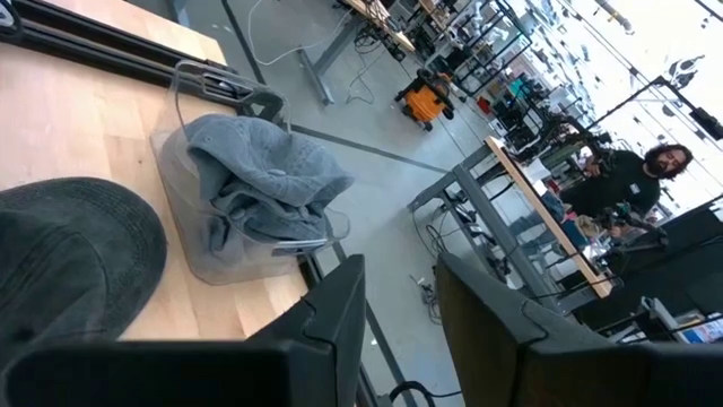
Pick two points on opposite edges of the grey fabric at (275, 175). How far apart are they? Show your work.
True size ≈ 14.1 cm
Opposite edges: (200, 184), (339, 168)
Size in the image = √((339 − 200)² + (184 − 168)²) = 140 px
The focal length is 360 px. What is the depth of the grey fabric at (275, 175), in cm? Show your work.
Distance = focal length × true size ÷ size in the image = 360 × 14.1 ÷ 140 = 36.3 cm
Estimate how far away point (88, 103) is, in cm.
41.7
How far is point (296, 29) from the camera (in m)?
3.453
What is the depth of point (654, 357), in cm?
3.4
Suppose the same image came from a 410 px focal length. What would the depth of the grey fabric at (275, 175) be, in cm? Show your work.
Distance = focal length × true size ÷ size in the image = 410 × 14.1 ÷ 140 = 41.3 cm
